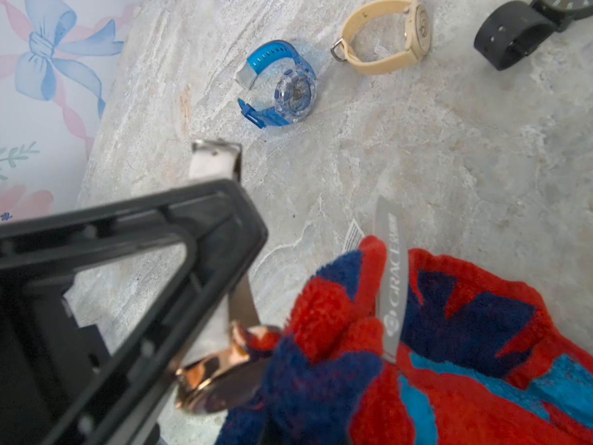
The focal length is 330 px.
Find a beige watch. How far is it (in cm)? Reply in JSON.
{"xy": [384, 7], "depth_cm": 25.6}
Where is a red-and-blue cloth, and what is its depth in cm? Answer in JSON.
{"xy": [580, 441], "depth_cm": 12.3}
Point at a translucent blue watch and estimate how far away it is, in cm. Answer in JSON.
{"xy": [294, 94], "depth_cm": 27.3}
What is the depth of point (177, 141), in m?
0.39
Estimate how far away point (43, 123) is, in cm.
51.2
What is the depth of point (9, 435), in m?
0.07
